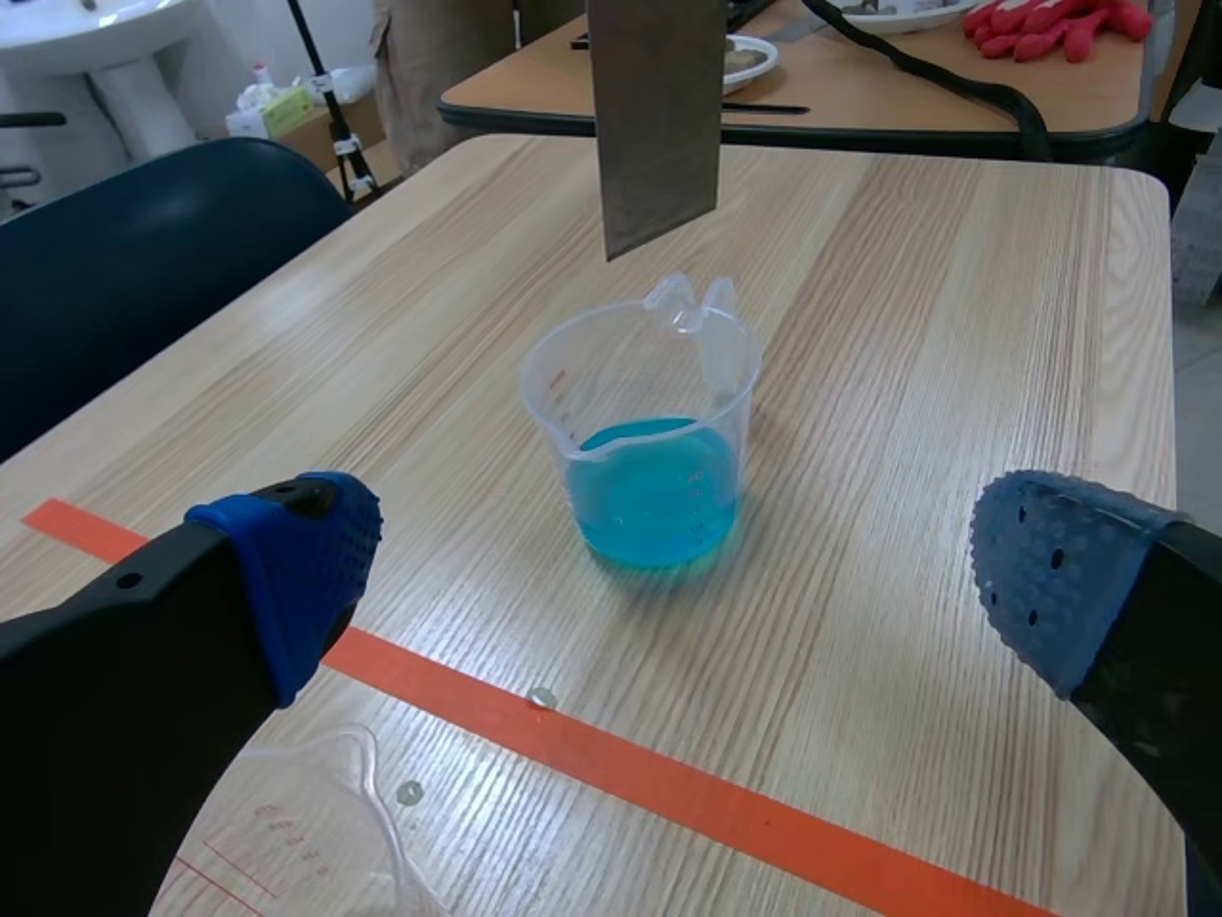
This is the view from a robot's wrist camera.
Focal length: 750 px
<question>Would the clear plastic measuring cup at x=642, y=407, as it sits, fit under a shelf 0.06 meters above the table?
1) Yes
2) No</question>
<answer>2)</answer>
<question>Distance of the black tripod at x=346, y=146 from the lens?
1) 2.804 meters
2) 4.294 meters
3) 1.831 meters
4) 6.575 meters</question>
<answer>3)</answer>
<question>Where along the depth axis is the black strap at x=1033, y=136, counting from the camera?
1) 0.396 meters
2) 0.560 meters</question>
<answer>2)</answer>
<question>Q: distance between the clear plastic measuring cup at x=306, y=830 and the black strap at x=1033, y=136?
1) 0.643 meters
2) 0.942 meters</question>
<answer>1)</answer>
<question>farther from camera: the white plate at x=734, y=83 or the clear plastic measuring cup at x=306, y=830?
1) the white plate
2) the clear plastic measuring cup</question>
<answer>1)</answer>
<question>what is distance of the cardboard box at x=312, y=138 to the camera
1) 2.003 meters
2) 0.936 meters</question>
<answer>1)</answer>
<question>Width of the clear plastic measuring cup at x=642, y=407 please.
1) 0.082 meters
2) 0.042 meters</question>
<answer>1)</answer>
